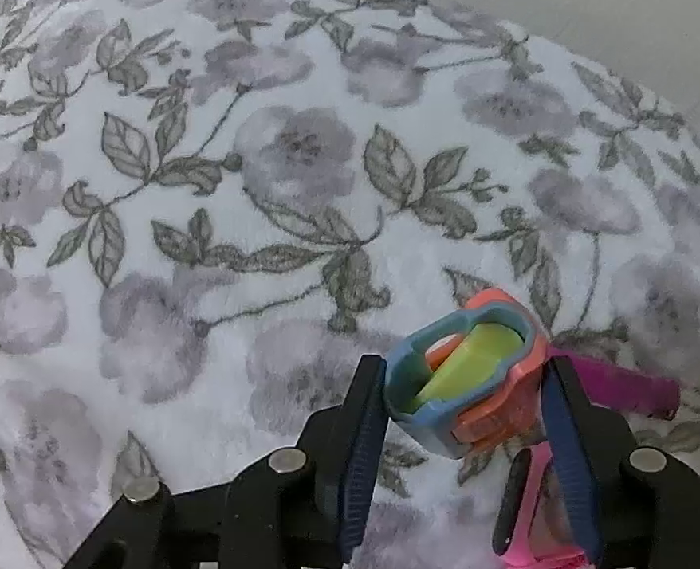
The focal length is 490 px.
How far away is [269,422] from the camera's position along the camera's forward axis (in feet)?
0.609

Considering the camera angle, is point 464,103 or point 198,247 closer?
point 198,247

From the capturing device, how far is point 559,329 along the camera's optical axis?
209 mm

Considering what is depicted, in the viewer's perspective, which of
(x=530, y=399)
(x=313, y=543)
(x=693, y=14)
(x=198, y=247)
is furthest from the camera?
(x=693, y=14)

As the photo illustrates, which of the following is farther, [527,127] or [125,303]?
[527,127]

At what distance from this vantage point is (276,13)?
297mm

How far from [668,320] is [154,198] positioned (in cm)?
26.6

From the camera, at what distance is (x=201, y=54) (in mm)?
273

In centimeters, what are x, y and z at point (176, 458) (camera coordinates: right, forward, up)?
(-7.0, 17.6, -6.8)

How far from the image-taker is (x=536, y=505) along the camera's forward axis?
0.532 feet

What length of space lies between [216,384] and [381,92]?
7.16 inches

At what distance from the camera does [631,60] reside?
298mm

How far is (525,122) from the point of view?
0.265m

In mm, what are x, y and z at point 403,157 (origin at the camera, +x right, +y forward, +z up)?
(27, 247, 65)

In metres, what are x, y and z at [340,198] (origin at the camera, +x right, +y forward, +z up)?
(-0.005, 0.233, 0.041)

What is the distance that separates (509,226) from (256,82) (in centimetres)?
16.4

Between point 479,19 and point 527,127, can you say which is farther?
point 479,19

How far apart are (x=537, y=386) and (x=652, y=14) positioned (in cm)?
32.1

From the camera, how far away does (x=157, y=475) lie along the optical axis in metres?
0.172

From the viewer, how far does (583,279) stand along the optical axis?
0.716 ft

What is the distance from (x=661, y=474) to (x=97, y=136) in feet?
0.935

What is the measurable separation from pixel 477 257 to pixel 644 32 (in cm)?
23.8

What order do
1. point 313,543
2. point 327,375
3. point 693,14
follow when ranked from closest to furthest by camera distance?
point 313,543, point 327,375, point 693,14
